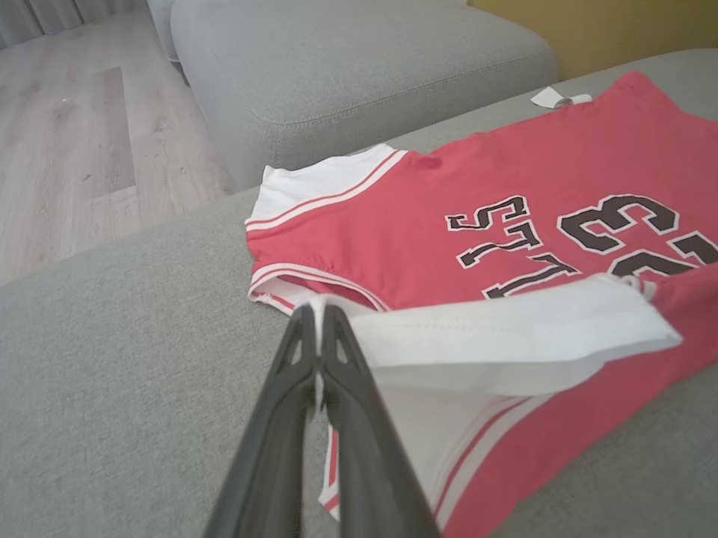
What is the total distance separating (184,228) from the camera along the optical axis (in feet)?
1.062

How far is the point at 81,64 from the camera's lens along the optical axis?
1.855 meters

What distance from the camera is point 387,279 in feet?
0.805

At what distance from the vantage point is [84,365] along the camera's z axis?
0.711 ft

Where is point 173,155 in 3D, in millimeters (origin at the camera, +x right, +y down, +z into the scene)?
(-597, -369, 1126)

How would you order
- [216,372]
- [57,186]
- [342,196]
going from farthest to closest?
[57,186], [342,196], [216,372]

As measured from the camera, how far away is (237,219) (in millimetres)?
320

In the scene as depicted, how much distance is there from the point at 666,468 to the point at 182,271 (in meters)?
0.308

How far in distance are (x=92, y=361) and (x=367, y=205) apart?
0.227 metres

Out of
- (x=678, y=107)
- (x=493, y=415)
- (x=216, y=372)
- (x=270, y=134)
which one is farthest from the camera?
(x=270, y=134)

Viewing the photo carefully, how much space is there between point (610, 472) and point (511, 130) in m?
0.292

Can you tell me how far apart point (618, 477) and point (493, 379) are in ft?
0.363

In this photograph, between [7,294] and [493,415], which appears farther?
[7,294]

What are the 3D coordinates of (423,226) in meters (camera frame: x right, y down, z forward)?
(0.046, -0.031, 0.274)

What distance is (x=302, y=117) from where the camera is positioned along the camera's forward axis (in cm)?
52.2

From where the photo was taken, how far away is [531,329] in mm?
119

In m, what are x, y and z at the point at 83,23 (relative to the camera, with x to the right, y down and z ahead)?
(-2.065, -1.866, 2.520)

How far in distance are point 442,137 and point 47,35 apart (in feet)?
11.424

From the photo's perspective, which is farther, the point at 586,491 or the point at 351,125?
the point at 351,125

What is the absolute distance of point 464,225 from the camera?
0.271m

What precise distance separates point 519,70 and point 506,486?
2.147 ft

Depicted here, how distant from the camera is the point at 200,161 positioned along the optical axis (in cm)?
108.8

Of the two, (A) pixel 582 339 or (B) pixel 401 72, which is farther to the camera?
(B) pixel 401 72
